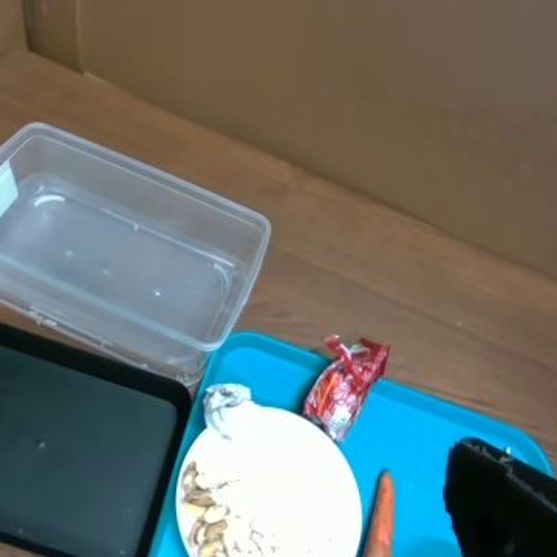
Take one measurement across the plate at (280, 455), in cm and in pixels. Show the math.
Actual span ≈ 11.7 cm
Edges: (269, 407), (269, 528)
Apparent span = 528 − 407 = 121 px
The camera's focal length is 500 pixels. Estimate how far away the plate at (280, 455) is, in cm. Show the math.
Depth = focal length × actual span / apparent span = 500 × 11.7 / 121 = 48.3 cm
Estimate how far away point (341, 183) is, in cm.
78.0
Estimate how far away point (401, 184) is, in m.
0.74
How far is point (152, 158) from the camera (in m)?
0.74
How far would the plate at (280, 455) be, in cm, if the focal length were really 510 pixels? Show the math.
Depth = focal length × actual span / apparent span = 510 × 11.7 / 121 = 49.3 cm
